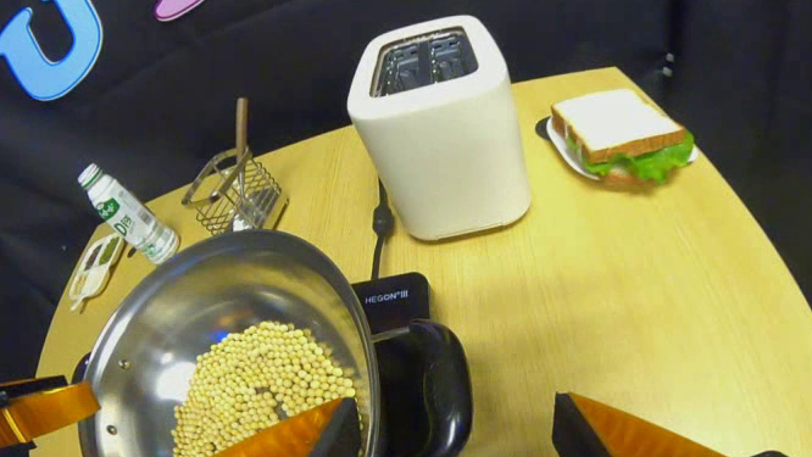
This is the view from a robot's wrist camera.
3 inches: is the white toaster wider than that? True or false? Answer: True
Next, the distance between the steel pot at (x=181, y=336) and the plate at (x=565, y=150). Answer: 16.6 inches
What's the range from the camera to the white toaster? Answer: 10.6 inches
